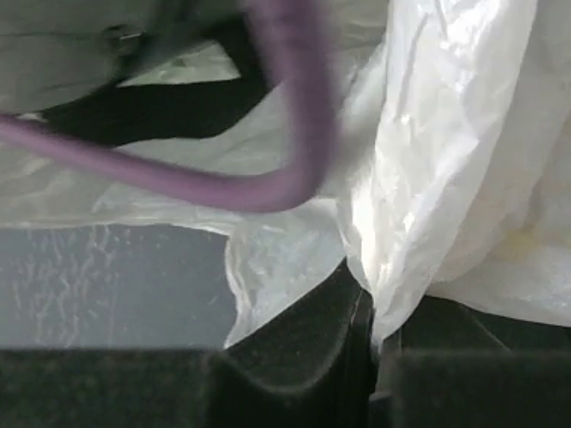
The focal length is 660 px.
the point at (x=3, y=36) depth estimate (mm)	101
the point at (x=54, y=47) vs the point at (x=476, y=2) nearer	point at (x=476, y=2)
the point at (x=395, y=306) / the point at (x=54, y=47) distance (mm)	61
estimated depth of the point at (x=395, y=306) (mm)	92
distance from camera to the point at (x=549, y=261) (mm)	108
